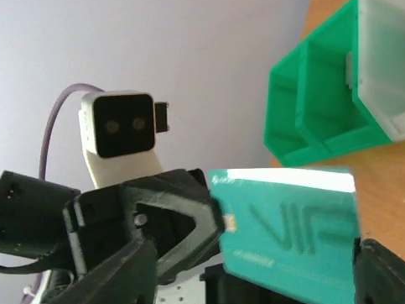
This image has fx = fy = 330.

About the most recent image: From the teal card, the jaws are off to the left as seen in the photo.
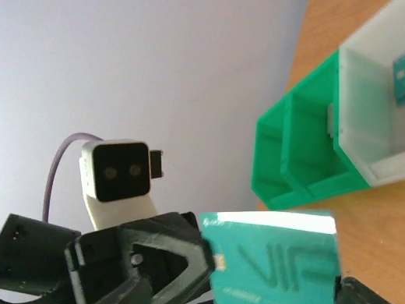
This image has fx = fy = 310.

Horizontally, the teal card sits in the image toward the right.
